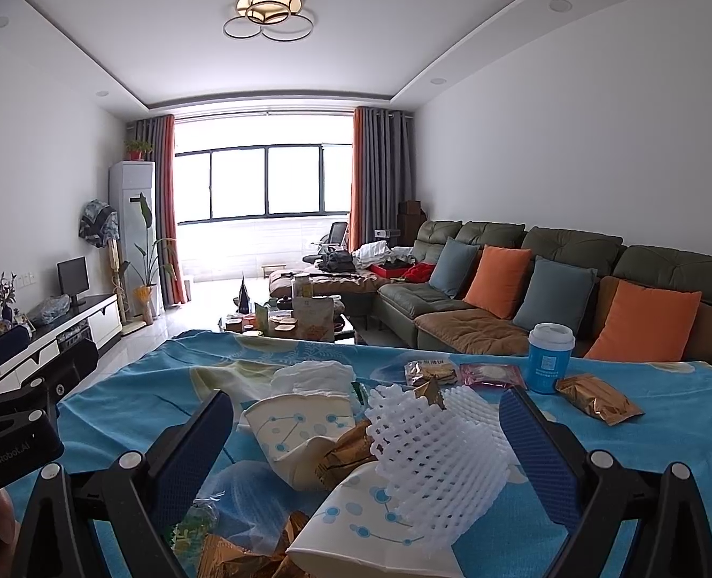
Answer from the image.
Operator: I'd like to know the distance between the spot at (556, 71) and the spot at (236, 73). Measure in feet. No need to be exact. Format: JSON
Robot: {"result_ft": 9}
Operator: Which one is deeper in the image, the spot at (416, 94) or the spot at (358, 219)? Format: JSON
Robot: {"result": "spot at (358, 219)"}
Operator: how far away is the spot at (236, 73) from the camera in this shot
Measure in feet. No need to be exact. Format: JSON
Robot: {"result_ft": 8}
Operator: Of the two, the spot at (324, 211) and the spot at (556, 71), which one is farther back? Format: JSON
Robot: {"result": "spot at (324, 211)"}
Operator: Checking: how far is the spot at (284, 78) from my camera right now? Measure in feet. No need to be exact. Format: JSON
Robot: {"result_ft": 9}
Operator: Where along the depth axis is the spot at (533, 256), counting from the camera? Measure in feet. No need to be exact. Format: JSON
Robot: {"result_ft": 5}
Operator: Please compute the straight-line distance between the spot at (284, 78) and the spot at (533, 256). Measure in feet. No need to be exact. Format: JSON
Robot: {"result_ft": 9}
